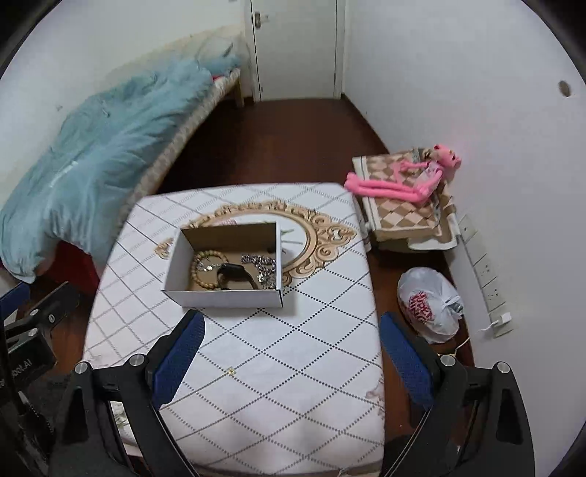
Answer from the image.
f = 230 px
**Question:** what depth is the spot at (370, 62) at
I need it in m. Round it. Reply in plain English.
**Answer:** The spot at (370, 62) appears at a camera distance of 1.15m.

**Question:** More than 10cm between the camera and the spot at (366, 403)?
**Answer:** yes

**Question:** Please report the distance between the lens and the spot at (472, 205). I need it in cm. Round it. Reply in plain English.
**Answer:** Seen from the camera, the spot at (472, 205) lies at a depth of 59cm.

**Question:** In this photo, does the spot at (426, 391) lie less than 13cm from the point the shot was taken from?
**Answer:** yes

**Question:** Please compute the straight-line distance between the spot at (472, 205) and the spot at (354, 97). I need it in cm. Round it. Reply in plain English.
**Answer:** The real-world distance between the spot at (472, 205) and the spot at (354, 97) is approximately 164cm.

